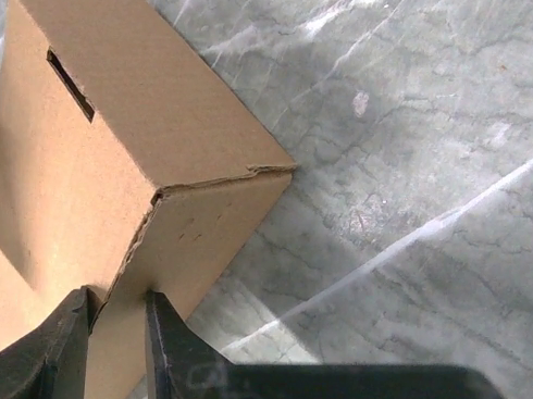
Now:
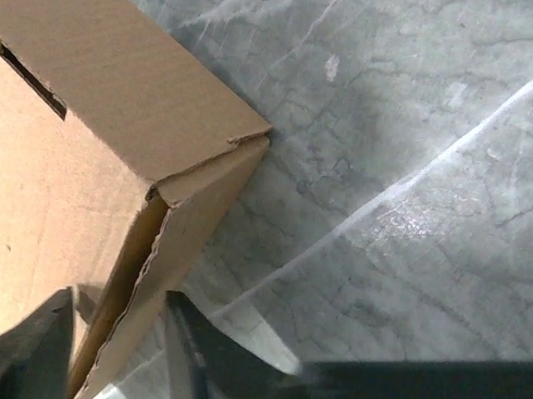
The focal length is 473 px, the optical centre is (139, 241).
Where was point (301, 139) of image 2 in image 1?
[327, 173]
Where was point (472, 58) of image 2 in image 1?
[515, 99]
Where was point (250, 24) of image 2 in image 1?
[268, 58]
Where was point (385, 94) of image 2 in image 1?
[420, 131]
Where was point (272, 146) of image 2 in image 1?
[295, 180]
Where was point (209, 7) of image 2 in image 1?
[220, 39]
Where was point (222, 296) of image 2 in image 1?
[240, 328]
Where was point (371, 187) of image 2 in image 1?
[407, 222]
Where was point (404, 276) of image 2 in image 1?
[445, 311]
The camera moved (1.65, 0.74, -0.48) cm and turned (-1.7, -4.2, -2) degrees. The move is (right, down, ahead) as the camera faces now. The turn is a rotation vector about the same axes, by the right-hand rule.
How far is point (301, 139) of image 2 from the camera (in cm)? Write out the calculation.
Match in image 1: (327, 173)
Lens distortion: small
Without the rotation = (327, 173) rotated by (1.7, 4.2, 2) degrees = (372, 164)
Parallax in x = 372 - 301 = 71 px
Pixels from centre = 372 - 139 = 233 px
Depth = (focal length · move right - pixels from centre · move ahead) / parallax = (473 · 1.65 - 233 · (-0.48)) / 71 = (780.45 - (-111.84)) / 71 = 892.29 / 71 = 12.6 cm
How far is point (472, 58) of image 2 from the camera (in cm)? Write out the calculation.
Match in image 1: (515, 99)
Lens distortion: too large to triangulate
Depth by eye ≈ 8.8 cm
